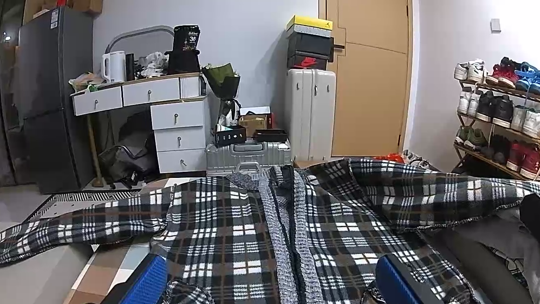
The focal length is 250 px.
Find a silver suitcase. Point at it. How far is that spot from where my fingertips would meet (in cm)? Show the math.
Where the fingertips would meet: pixel (270, 251), depth ≈ 13.1 cm
Silver suitcase: pixel (251, 156), depth ≈ 125.6 cm
Forward = object depth - fingertip depth = 125.6 - 13.1 = 112.5 cm
Right of the fingertips ≈ -10.0 cm
Down from the fingertips ≈ -17.6 cm
Straight-line distance = √(forward² + right² + down²) = √(112.5² + (-10.0)² + (-17.6)²) = 114.3 cm
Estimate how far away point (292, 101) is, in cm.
136.6
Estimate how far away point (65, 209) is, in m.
1.192
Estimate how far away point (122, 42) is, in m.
1.403
